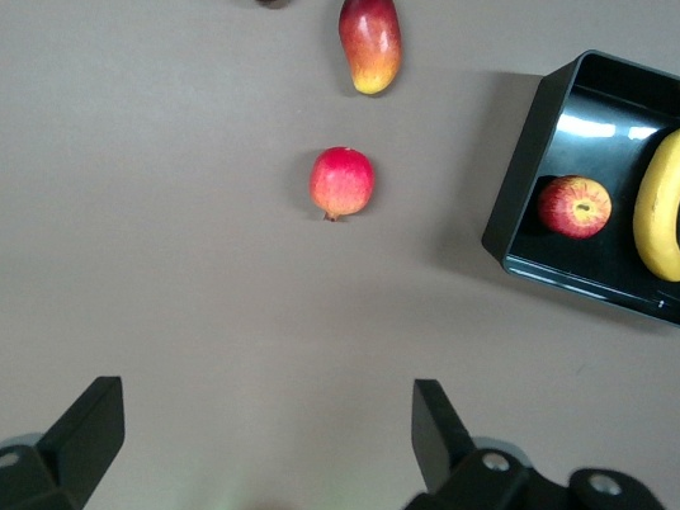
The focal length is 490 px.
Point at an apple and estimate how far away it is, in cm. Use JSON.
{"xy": [574, 207], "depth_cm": 54.6}
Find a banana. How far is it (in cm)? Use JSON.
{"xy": [665, 207], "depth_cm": 56.7}
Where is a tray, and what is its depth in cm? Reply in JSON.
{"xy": [523, 194], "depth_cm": 52.8}
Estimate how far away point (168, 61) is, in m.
0.603
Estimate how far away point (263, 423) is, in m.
0.673
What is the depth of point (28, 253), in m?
0.648
